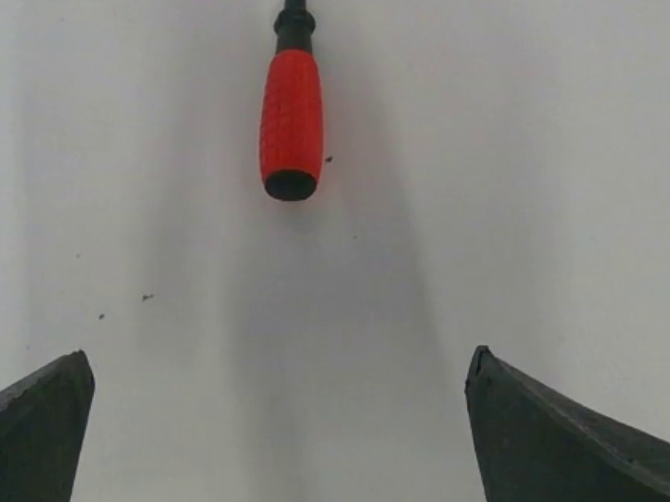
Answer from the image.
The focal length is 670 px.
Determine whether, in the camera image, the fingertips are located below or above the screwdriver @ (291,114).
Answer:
Below.
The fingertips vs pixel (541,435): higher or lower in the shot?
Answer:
Higher.
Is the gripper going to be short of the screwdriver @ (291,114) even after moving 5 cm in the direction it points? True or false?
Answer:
True.
